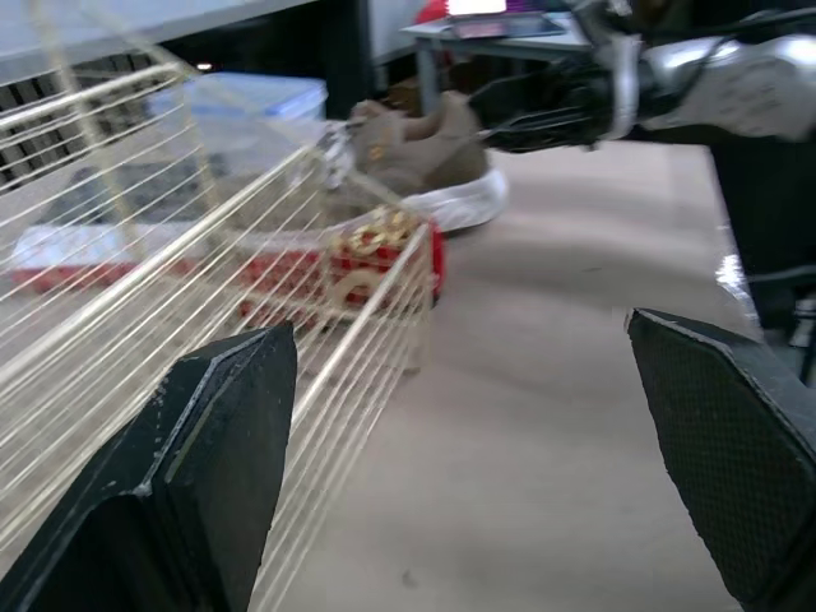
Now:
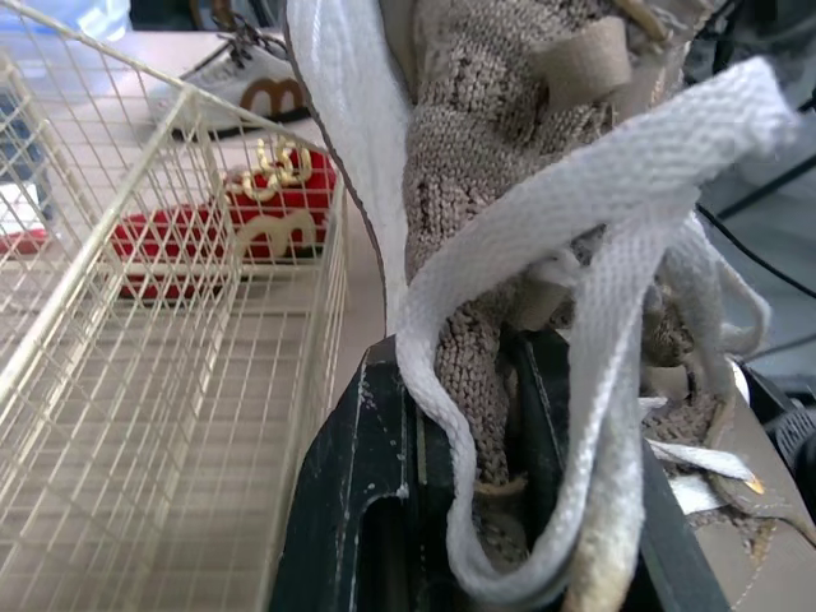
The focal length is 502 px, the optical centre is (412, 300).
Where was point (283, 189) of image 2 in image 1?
[389, 248]
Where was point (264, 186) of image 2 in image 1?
[368, 243]
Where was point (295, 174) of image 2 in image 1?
[403, 237]
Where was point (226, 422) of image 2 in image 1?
hidden
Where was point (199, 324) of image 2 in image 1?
hidden
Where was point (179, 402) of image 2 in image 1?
hidden
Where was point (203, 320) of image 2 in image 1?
hidden
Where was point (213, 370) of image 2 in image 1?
hidden
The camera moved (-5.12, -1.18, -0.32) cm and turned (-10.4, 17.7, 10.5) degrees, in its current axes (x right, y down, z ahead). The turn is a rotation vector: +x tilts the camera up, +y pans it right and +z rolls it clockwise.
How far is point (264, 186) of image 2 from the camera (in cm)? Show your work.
In image 1: (368, 243)
Lens distortion: small
Without the rotation = (368, 243) rotated by (10.4, -17.7, -10.5) degrees = (177, 164)
Shift in x = 177 − 264 = -87 px
Pixels from centre = 177 − 412 = -235 px
Depth = (focal length × move right − pixels from centre × move ahead) / shift = (502 × (-5.12) − (-235) × (-0.32)) / (-87) = (-2570.24 − 75.2) / (-87) = -2645.44 / (-87) = 30.4 cm
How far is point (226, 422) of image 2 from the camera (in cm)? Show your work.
In image 1: hidden, so can't triangulate
Depth ≈ 25.1 cm
